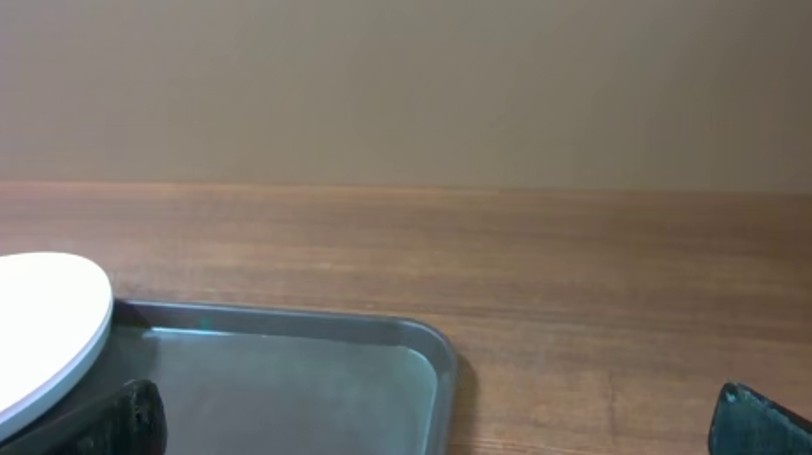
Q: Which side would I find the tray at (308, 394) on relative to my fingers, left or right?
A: Left.
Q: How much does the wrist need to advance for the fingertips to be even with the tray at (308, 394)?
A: 0.200 metres.
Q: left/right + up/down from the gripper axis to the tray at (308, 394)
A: Left by 0.082 metres, then down by 0.186 metres.
